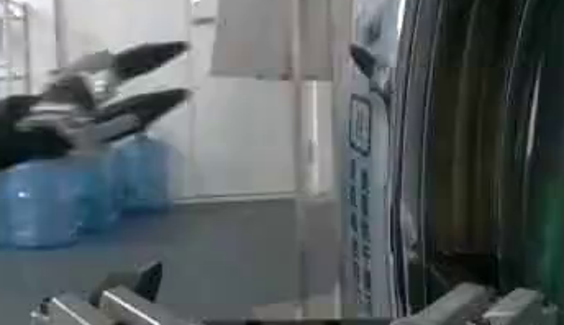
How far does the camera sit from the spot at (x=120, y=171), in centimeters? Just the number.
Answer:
269.8
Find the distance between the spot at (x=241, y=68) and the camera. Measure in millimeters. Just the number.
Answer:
1349
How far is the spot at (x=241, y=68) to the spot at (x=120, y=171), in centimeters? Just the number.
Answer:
155.0
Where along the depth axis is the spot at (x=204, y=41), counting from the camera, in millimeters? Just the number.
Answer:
2928
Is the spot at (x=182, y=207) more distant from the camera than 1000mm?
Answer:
yep
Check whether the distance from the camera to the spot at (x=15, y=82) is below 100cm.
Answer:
nope
